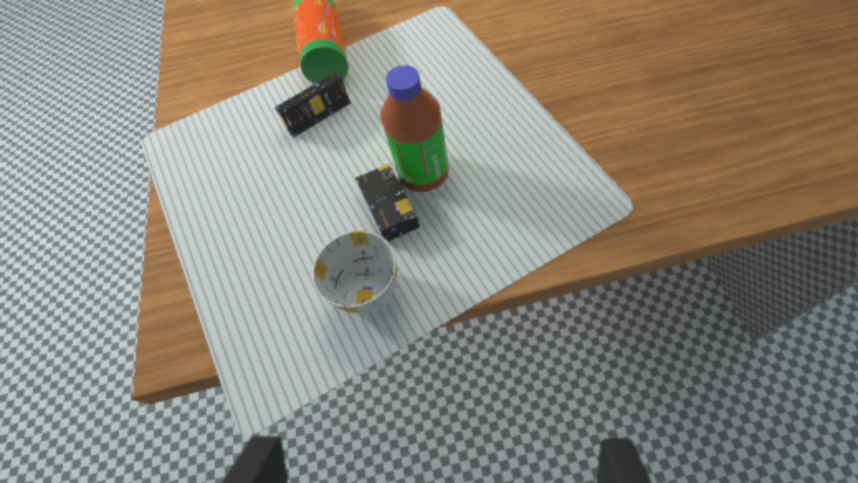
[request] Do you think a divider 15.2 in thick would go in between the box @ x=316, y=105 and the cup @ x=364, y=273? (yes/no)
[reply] No
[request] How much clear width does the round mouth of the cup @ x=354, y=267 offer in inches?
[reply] About 2.9 in
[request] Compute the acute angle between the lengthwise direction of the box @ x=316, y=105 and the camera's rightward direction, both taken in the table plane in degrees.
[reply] About 37°
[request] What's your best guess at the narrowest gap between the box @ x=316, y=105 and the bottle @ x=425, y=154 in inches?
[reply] About 4.6 in
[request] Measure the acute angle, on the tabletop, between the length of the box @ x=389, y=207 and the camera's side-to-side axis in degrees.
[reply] About 66°
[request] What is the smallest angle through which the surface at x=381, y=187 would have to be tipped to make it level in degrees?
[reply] About 0°
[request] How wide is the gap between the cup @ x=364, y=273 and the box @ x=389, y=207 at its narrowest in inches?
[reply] About 0.8 in
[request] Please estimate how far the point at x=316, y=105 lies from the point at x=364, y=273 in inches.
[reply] About 8.9 in
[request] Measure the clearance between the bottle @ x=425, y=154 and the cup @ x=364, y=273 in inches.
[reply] About 3.4 in
